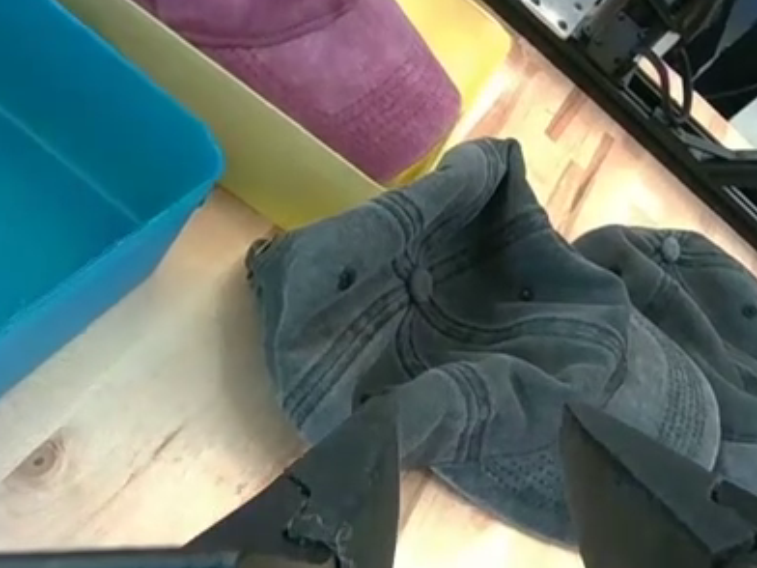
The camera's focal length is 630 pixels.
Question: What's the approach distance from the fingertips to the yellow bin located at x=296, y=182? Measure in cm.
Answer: Approximately 18.8 centimeters.

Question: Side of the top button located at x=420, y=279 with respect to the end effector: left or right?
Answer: Left, no doubt.

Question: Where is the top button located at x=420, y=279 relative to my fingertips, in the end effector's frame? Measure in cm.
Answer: Move 1.6 centimeters to the left, 2.7 centimeters down and 18.1 centimeters forward.

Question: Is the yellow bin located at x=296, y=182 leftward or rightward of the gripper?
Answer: Left, as far as I can tell.

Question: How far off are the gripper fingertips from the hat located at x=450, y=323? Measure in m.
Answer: Something like 0.193 meters.

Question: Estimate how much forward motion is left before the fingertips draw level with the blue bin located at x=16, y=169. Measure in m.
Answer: 0.165 meters in the pointing direction.

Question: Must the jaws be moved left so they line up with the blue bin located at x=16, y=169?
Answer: yes

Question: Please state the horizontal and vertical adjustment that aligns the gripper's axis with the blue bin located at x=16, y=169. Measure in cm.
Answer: To line the gripper up with the blue bin located at x=16, y=169 in its own frame, it should move 18.3 centimeters to the left and 2.6 centimeters up.

